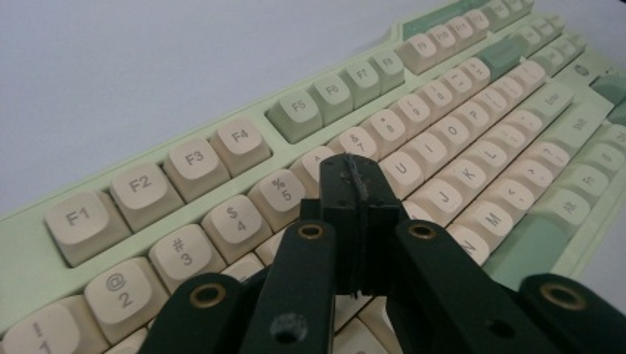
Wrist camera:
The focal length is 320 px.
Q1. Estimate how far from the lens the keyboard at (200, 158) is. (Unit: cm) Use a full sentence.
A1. In this image, the depth of the keyboard at (200, 158) is roughly 11.1 centimeters.

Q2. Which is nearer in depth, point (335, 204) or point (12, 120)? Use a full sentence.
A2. Between point (12, 120) and point (335, 204), the nearer to the camera turns out to be point (335, 204).

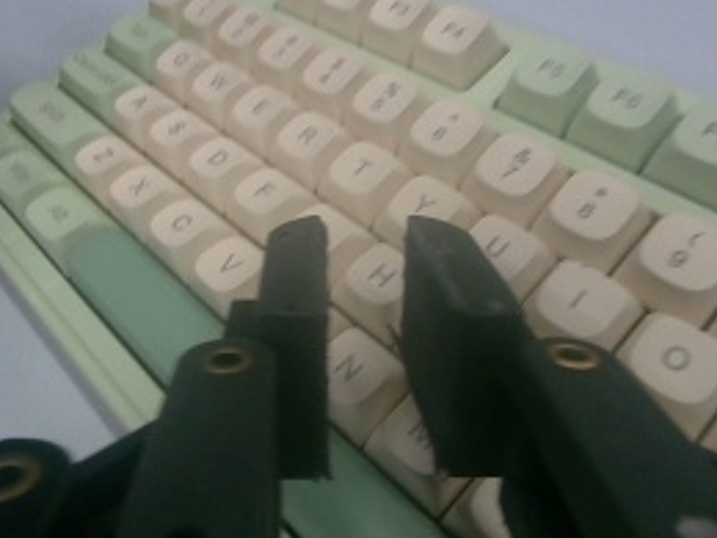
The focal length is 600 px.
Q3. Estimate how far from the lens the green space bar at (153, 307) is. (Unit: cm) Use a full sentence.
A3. In this image, the depth of the green space bar at (153, 307) is roughly 13.0 centimeters.

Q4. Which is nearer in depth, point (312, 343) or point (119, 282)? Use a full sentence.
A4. Between point (119, 282) and point (312, 343), the nearer to the camera turns out to be point (312, 343).

